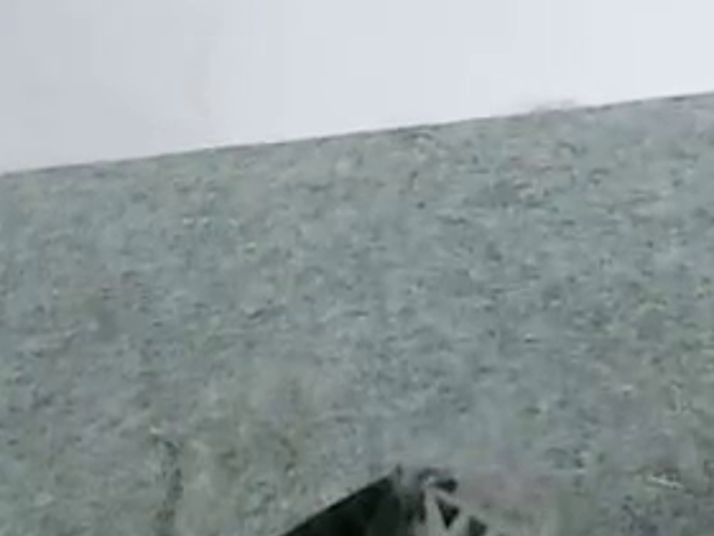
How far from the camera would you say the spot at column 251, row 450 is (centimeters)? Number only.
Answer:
32.0
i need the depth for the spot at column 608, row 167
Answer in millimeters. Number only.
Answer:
415
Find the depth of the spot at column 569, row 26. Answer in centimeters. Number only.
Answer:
44.7
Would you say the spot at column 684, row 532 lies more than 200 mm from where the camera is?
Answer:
Yes
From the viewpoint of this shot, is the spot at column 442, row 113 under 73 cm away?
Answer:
Yes
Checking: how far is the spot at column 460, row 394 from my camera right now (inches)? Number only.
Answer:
12.8
